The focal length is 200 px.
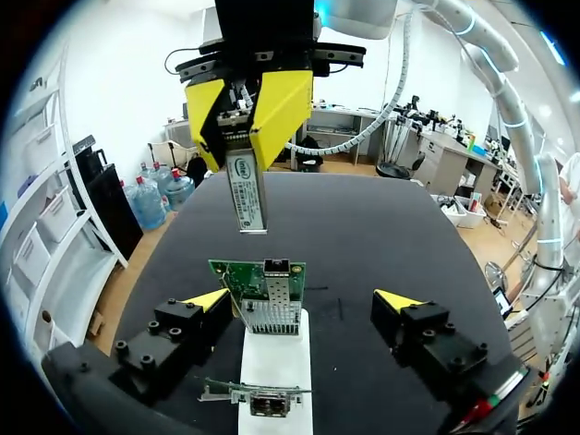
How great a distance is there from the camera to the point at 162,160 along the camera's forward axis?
1660 millimetres

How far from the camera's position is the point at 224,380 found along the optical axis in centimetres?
15.9

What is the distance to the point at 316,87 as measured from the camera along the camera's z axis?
7.291 feet

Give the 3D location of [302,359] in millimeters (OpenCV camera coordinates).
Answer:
(12, 160, 176)

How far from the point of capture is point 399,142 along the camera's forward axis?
1941mm

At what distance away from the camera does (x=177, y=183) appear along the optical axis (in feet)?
4.359

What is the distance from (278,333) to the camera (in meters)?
0.195

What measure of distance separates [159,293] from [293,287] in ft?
0.827

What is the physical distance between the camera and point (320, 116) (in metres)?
2.428

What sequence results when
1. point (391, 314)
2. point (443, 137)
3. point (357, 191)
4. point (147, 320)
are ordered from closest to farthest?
point (391, 314), point (147, 320), point (357, 191), point (443, 137)

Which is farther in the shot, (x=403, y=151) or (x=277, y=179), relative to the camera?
(x=403, y=151)

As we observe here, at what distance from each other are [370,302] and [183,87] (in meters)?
3.345

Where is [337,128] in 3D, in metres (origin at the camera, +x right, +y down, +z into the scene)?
(0.649, -1.242, 2.458)

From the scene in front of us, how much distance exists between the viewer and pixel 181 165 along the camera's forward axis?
5.856 ft

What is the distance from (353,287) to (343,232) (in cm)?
12.3

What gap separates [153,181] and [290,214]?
5.361 feet

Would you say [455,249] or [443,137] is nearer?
[455,249]

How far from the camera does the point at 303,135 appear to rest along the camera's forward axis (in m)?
2.277

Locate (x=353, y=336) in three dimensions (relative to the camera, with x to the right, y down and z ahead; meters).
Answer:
(0.079, 0.153, 0.206)

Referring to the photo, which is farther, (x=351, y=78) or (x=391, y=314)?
(x=351, y=78)

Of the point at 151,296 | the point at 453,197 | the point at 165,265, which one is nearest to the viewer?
the point at 151,296

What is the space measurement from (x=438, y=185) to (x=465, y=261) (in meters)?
1.674

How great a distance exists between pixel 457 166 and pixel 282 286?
2.122 metres
